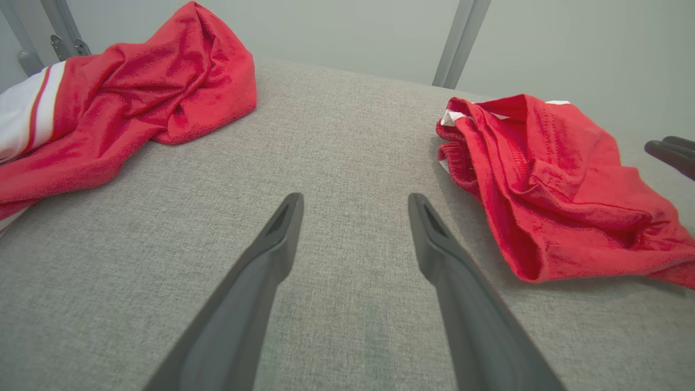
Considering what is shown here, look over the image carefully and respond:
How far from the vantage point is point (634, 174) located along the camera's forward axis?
16.7 cm

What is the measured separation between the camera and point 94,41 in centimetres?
69.8

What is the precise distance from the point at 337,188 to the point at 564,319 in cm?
16.4

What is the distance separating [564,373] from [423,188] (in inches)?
5.36

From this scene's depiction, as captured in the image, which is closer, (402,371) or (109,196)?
(402,371)

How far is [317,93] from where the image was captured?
12.14 inches

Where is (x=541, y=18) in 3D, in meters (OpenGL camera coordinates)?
(0.449, 0.390, -0.589)

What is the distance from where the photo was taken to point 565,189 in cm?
15.2

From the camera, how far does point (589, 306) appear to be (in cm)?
15.7

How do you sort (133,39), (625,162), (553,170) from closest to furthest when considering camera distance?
1. (553,170)
2. (625,162)
3. (133,39)

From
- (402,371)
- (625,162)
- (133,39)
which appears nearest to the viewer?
(402,371)

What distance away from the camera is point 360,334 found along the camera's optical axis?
0.449 feet

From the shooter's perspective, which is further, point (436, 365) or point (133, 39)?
point (133, 39)

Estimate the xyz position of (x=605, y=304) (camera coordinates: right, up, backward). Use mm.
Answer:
(164, -75, -159)

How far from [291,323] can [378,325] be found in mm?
46

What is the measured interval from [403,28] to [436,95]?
1.206 feet

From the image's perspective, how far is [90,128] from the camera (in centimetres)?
19.0

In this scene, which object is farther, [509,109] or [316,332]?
[509,109]

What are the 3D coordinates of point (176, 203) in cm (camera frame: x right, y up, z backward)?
(-11.4, -1.1, -17.6)

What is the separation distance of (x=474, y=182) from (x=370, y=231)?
0.258 feet

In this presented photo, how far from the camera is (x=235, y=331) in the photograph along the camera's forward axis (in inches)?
2.32

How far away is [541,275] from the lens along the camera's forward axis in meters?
0.139

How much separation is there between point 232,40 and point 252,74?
0.038 meters
